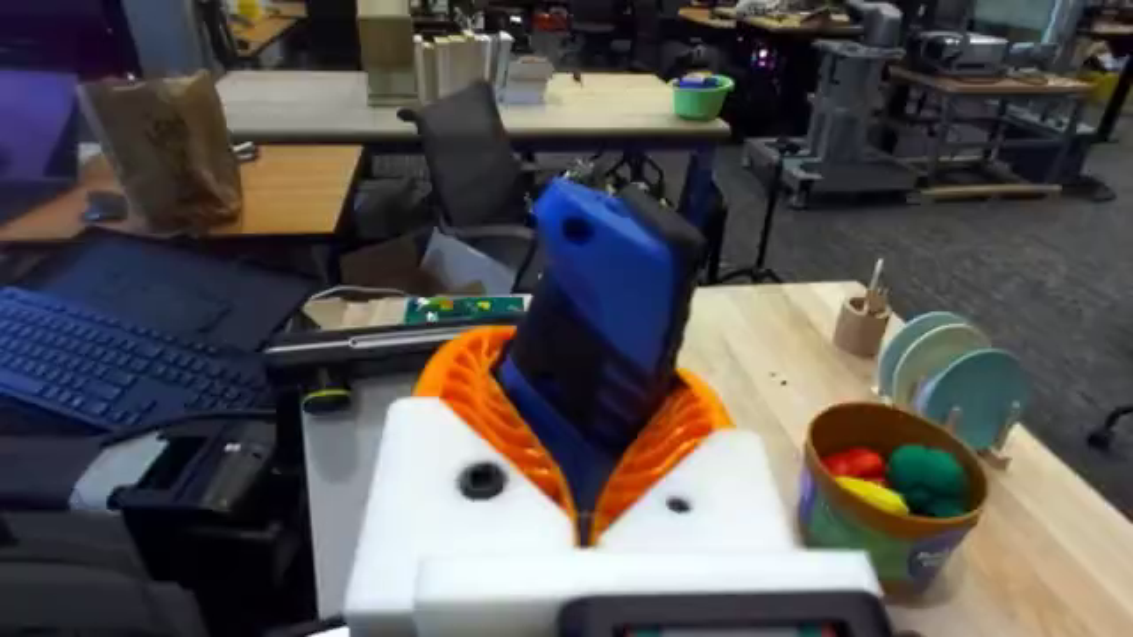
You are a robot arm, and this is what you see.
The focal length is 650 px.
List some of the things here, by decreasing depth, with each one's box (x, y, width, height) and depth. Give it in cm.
1. green basket: [669, 74, 66, 46], 230.6 cm
2. black office chair: [1087, 405, 46, 44], 202.5 cm
3. black office chair: [398, 81, 144, 207], 178.7 cm
4. brown paper bag: [80, 71, 163, 161], 119.5 cm
5. green circuit board: [404, 295, 120, 29], 84.6 cm
6. wooden utensil cup: [834, 297, 58, 60], 81.9 cm
7. black keyboard: [0, 288, 271, 144], 70.7 cm
8. red toy vegetable: [823, 448, 62, 32], 56.2 cm
9. green toy vegetable: [887, 444, 81, 73], 50.1 cm
10. yellow toy vegetable: [836, 476, 74, 39], 49.3 cm
11. round container: [798, 403, 188, 192], 48.4 cm

